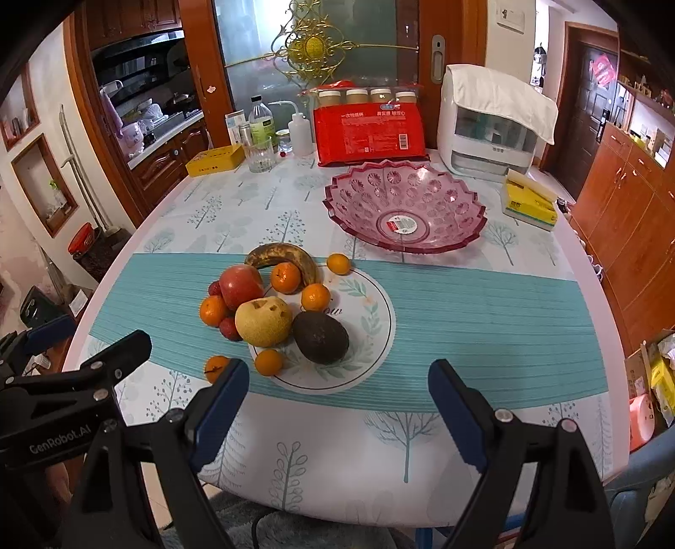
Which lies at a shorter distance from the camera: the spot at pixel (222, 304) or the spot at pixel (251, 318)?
The spot at pixel (251, 318).

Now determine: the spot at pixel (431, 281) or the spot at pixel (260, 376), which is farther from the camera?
The spot at pixel (431, 281).

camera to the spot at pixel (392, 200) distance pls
0.487 m.

